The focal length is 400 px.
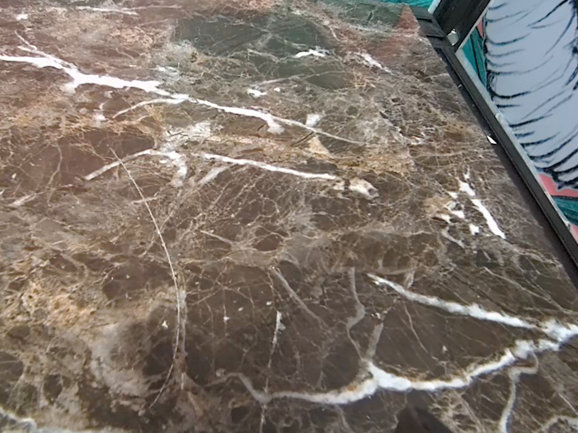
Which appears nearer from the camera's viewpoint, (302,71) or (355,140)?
(355,140)

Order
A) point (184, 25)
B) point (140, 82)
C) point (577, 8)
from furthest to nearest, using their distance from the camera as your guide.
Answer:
point (577, 8) → point (184, 25) → point (140, 82)

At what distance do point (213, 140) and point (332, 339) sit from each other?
0.12m

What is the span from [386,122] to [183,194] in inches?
6.15

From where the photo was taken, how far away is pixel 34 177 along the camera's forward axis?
0.618 feet

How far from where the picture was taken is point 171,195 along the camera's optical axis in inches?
8.24

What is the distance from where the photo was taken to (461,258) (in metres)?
0.25

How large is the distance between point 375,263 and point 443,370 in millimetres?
53

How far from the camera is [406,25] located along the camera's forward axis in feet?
1.26

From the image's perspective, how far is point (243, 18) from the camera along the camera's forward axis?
1.065ft

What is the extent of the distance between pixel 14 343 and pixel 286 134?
18.8cm

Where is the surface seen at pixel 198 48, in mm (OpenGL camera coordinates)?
(-68, 117, -288)

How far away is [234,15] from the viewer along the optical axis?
324 millimetres

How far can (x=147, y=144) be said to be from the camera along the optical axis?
224 millimetres

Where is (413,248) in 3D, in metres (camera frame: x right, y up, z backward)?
(0.063, -0.016, -0.241)

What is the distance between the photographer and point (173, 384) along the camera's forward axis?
16.0 cm

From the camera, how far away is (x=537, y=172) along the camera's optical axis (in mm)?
391

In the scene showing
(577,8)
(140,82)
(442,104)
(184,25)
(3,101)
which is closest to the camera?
(3,101)

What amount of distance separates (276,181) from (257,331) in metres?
0.09

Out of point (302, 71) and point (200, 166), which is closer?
point (200, 166)

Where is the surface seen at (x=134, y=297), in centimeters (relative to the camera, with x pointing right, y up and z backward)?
(-7.0, -3.5, -17.3)

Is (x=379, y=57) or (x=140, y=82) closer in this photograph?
(x=140, y=82)

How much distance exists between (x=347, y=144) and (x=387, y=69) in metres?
0.10
